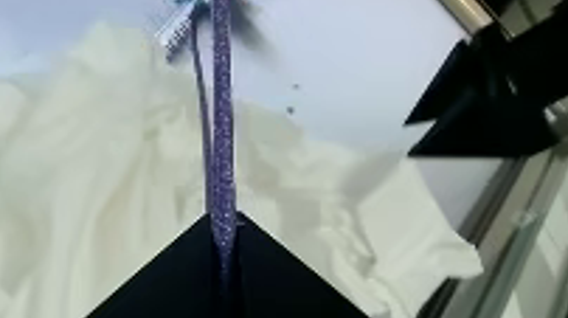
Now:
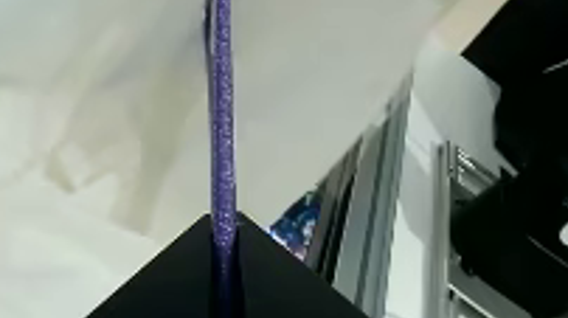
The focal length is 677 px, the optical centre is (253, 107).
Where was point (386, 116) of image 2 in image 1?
[525, 207]
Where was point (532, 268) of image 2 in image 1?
out of view
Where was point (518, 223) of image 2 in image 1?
out of view
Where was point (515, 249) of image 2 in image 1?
out of view
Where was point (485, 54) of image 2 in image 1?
out of view
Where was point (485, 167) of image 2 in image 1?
out of view
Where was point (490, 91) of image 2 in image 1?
out of view
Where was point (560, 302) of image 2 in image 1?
out of view
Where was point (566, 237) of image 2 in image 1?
out of view
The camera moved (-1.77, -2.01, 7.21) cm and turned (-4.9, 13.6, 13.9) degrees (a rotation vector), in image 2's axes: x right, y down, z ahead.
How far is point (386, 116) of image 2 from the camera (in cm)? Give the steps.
In image 1: (525, 207)
Lens distortion: small
Without the rotation = (525, 207) rotated by (4.9, -13.6, -13.9) degrees = (360, 99)
Parallax in x = 360 − 386 = -26 px
Pixels from centre = 360 − 253 = 107 px
Depth = (focal length × move right − pixels from centre × move ahead) ÷ parallax = (677 × (-1.77) − 107 × 7.21) ÷ (-26) = (-1198.29 − 771.47) ÷ (-26) = -1969.76 ÷ (-26) = 75.8 cm
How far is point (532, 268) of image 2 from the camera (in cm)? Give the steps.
In image 1: out of view, so can't triangulate
Estimated depth ≈ 62.7 cm
